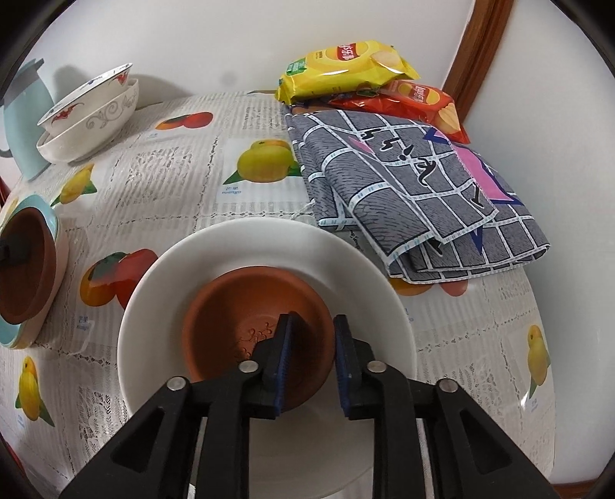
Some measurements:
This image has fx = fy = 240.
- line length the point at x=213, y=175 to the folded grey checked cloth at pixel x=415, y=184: 7.2 inches
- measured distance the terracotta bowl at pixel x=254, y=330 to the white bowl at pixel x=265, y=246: 1.8 inches
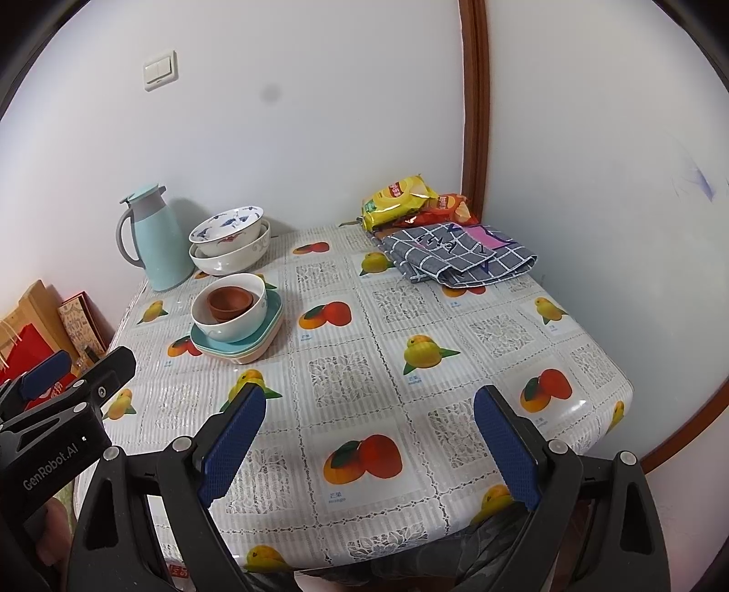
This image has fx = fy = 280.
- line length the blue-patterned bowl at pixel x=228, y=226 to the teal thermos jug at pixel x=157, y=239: 7.3 inches
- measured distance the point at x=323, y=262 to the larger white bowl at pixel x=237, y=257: 6.9 inches
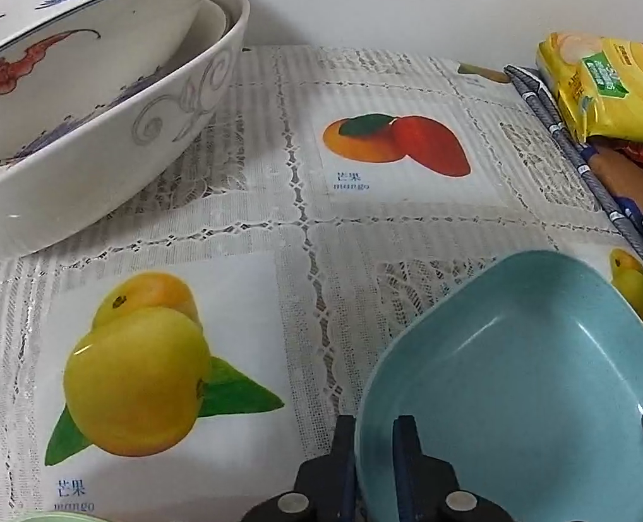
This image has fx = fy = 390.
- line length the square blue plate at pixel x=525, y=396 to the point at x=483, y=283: 1.9 inches
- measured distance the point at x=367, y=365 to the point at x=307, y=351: 0.9 inches
